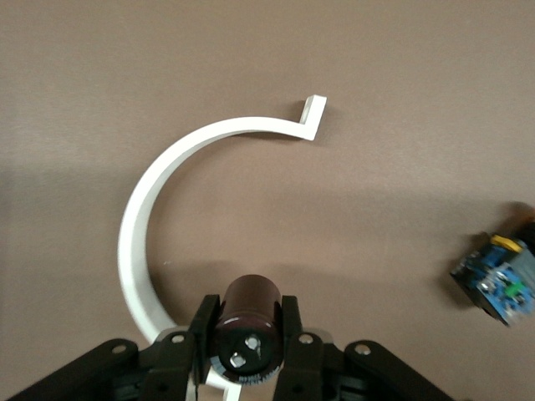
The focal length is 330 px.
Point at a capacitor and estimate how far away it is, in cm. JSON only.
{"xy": [248, 321], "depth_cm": 11.9}
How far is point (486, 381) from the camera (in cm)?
22.2
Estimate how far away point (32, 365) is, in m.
0.203
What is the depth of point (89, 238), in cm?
19.9
